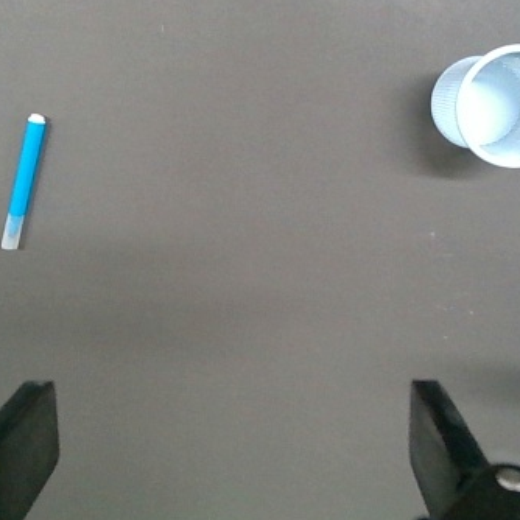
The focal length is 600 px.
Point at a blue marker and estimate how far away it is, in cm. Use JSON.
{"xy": [24, 181], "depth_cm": 56.8}
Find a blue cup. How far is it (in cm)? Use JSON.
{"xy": [509, 105], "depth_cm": 52.6}
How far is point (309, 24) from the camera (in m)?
0.534
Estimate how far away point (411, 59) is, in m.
0.535
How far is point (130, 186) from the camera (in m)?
0.570
